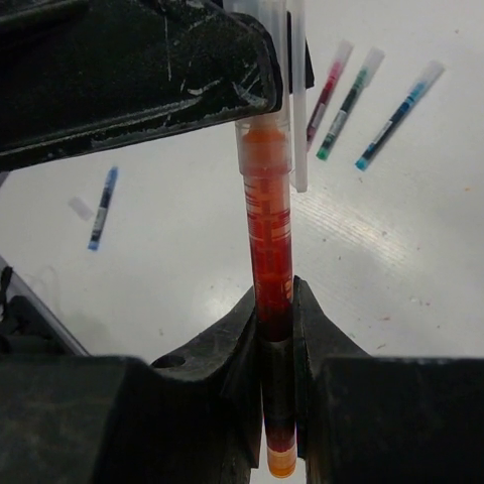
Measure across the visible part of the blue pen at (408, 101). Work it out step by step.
Actual span: about 14.4 cm
Opposite edges: (358, 166), (439, 63)
Span in pixels = sqrt((439 - 358)^2 + (166 - 63)^2) = 131 px
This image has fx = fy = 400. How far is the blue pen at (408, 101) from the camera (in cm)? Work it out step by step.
Depth = focal length * actual span / span in pixels = 400 * 14.4 / 131 = 44.0 cm
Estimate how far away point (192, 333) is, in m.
0.457
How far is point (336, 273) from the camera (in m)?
0.416
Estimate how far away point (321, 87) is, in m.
0.470
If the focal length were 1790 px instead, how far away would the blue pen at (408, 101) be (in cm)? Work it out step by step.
Depth = focal length * actual span / span in pixels = 1790 * 14.4 / 131 = 196.8 cm
